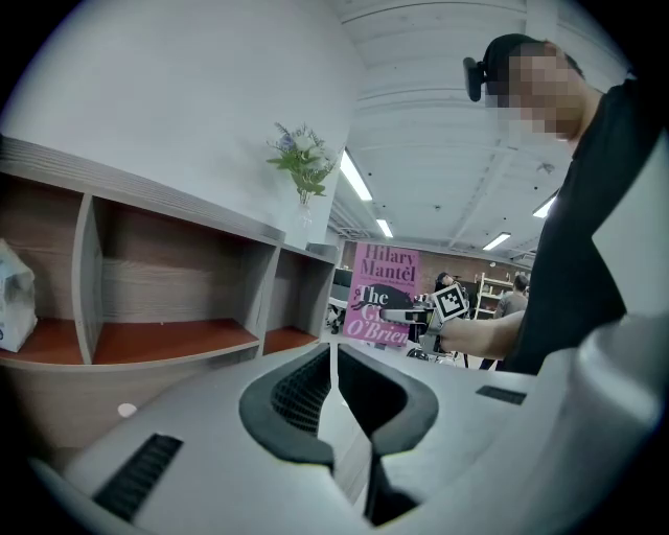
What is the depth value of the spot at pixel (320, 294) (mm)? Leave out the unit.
553
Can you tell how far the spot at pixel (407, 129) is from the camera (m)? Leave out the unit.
1.332
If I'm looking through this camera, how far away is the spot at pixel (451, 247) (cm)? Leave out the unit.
373.5
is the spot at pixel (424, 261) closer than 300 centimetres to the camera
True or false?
False
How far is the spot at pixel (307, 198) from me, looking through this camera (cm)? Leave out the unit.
42.4
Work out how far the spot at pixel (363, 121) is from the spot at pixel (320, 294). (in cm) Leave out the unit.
194.2
